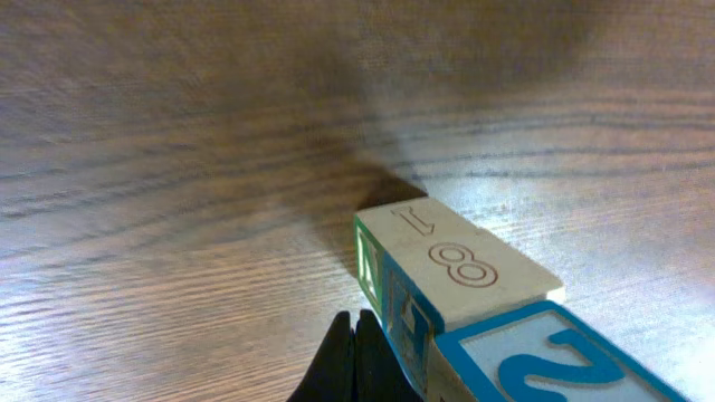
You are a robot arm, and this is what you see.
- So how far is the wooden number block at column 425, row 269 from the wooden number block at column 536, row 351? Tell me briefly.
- Just about 1.2 inches.
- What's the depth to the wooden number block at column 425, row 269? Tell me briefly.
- 3.5 inches or so.
